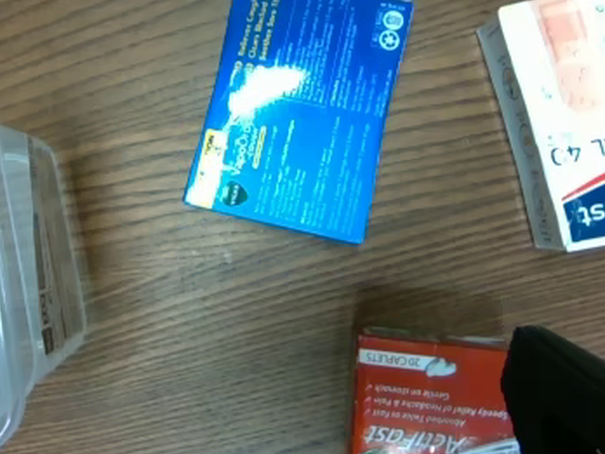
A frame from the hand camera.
If the red box at column 432, row 420 were slid straight up to the top edge of the photo, would it still be in the right half?

yes

With pixel x increasing to the right, is the image centre's x minus the red box at column 432, row 420's x-coordinate negative or positive?

negative

